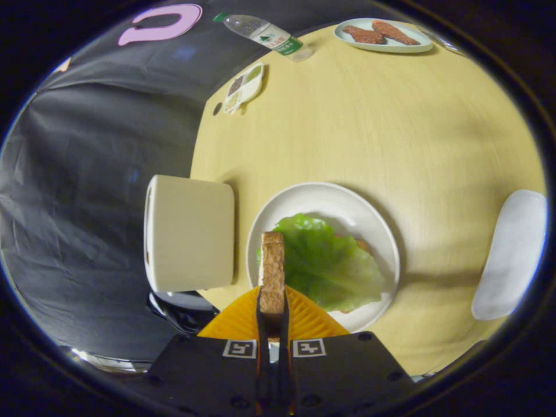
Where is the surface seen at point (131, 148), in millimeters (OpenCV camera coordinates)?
(-635, -310, 605)

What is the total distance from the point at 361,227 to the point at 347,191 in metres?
0.047

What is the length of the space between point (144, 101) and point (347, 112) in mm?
874

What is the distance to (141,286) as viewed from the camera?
0.714 meters

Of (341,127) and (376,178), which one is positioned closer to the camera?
(376,178)

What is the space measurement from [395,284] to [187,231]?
0.990ft

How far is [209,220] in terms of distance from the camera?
32.0 cm

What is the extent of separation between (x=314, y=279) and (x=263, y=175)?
0.217m

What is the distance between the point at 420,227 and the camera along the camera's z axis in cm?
15.3

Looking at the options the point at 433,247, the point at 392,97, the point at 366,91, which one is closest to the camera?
the point at 433,247

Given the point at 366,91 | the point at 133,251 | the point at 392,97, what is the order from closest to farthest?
the point at 392,97 < the point at 366,91 < the point at 133,251

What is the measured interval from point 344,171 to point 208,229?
24.4cm

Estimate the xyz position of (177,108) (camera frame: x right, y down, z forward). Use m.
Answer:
(-0.456, -0.535, 0.669)

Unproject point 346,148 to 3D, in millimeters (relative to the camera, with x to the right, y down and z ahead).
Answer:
(87, -88, 221)

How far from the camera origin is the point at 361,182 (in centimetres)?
20.6

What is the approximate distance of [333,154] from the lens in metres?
0.234

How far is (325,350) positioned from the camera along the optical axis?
0.184 ft

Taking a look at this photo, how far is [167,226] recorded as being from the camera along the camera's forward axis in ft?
0.853

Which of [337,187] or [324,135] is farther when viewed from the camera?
[324,135]

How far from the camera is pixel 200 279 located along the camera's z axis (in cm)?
29.4

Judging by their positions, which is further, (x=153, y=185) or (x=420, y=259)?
(x=153, y=185)

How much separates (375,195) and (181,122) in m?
0.874

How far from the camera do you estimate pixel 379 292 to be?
0.499 ft
